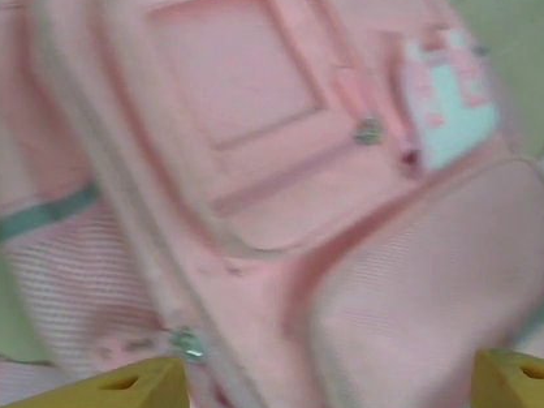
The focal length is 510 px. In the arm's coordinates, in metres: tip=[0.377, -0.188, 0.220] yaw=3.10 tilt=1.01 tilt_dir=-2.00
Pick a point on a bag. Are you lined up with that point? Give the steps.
Bag: at (262, 101)
Where the gripper would land if lowered straight down: (154, 399)
Gap right in the image ≈ 0.032 m
Gap up in the image ≈ 0.141 m
Image right, in the arm's axes = (cos(yaw), sin(yaw)) = (cos(3.10), sin(3.10)) = (-0.999, 0.042)
Image up, in the arm's axes = (-sin(yaw), cos(yaw)) = (-0.042, -0.999)
Move = gap right × image right + gap up × image up = 0.032 × (-0.999, 0.042) + 0.141 × (-0.042, -0.999) = (-0.038, -0.140) m
Goal = tip + move = (0.377, -0.188) + (-0.038, -0.140) = (0.339, -0.328) m
Distance to move = √((-0.038)² + (-0.140)²) = 0.145 m
Lined up (within 0.02 m)? 0.145 ≥ 0.02, so no
